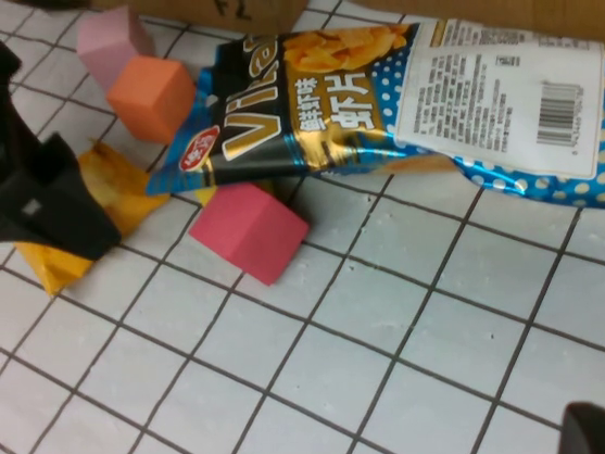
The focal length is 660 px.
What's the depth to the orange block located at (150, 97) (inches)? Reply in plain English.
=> The orange block located at (150, 97) appears at a camera distance of 14.3 in.
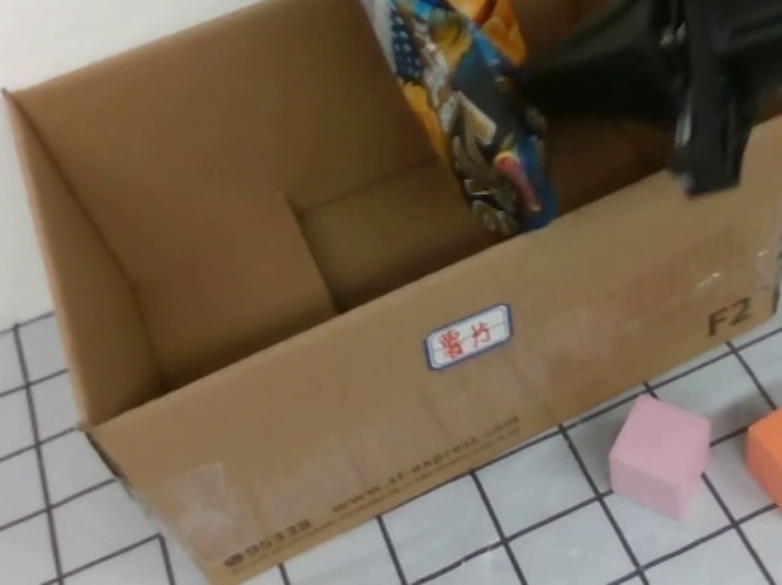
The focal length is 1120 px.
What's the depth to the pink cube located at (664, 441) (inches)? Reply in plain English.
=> The pink cube located at (664, 441) appears at a camera distance of 20.0 in.
